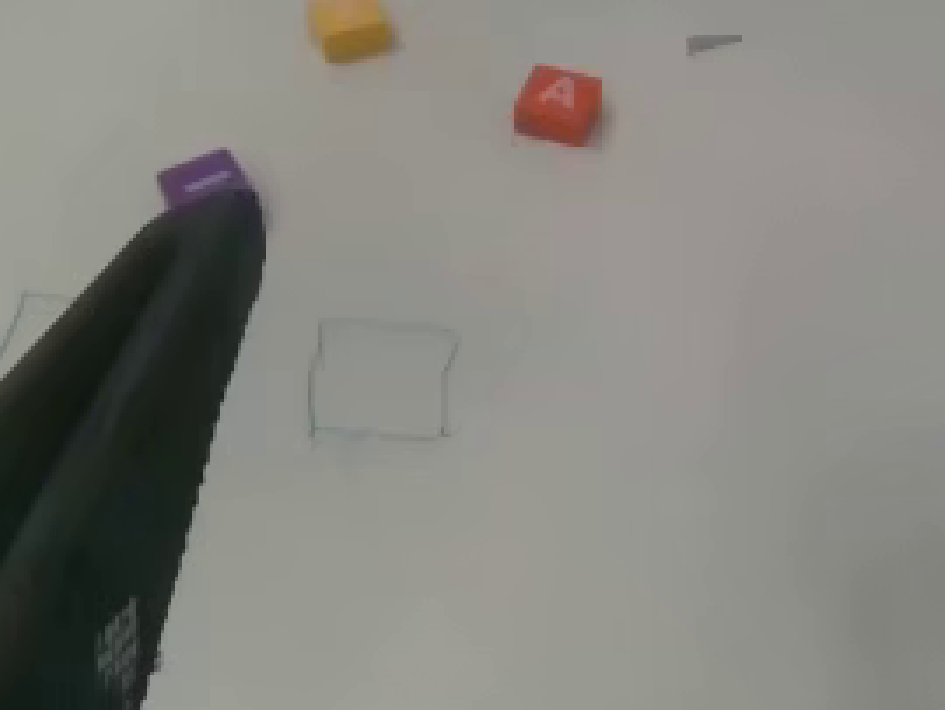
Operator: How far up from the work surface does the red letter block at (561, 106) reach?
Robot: 1.6 cm
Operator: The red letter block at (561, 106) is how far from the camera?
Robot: 47.6 cm
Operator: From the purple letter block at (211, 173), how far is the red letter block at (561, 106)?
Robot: 14.3 cm
